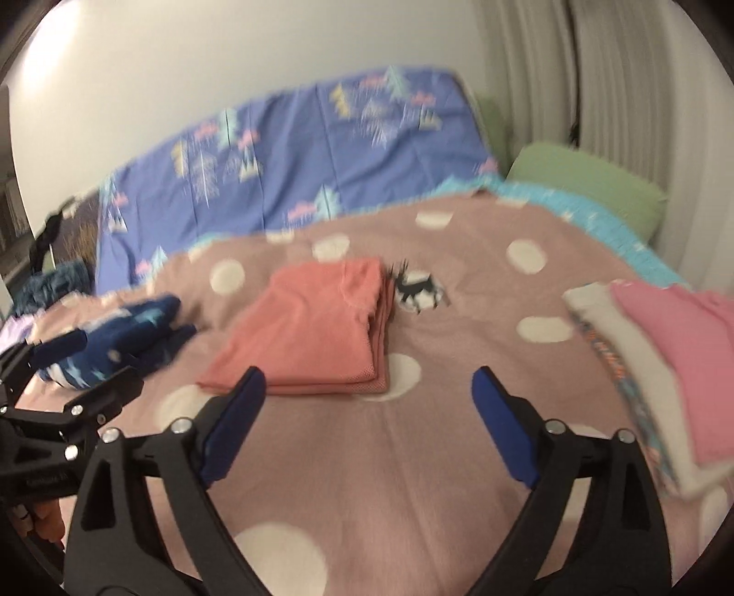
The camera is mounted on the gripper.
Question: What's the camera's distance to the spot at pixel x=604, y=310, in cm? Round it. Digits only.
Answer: 22

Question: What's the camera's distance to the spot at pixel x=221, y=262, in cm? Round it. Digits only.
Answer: 49

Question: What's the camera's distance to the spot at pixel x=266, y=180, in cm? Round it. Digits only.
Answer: 79

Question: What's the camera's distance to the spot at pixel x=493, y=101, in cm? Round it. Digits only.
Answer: 86

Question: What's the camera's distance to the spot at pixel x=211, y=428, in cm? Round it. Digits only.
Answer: 7

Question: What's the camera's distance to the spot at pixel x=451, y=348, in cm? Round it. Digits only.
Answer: 28

